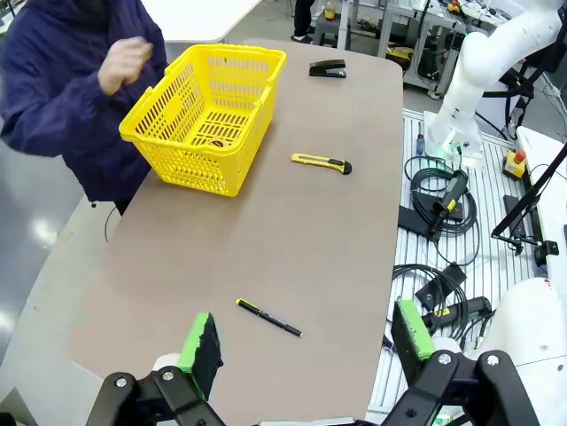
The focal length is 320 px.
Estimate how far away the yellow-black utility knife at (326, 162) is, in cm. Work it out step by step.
True span ≈ 14.5 cm
Edges: (293, 154), (352, 169)
Apparent span = √((352 - 293)² + (169 - 154)²) = 61 px
Depth = focal length · true span / apparent span = 320 · 14.5 / 61 = 76.1 cm
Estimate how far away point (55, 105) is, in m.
0.493
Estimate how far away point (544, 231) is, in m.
0.738
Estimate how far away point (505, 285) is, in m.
0.728
